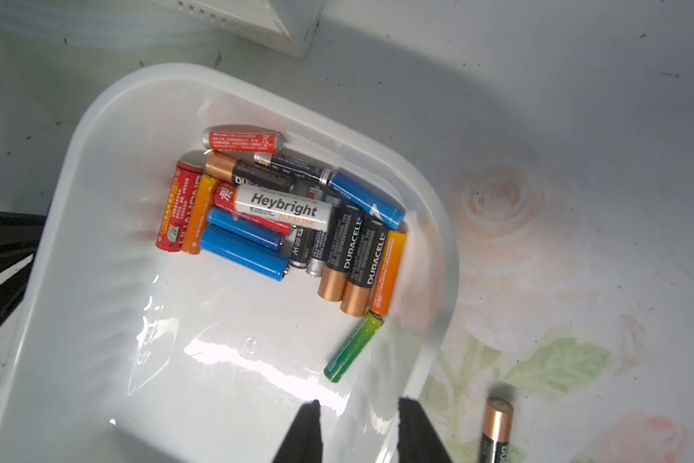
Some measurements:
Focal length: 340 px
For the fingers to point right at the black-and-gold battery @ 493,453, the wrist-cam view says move down.
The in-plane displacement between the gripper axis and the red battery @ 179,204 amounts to ten centimetres left and one centimetre up.
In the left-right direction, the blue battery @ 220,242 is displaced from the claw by seven centimetres left.
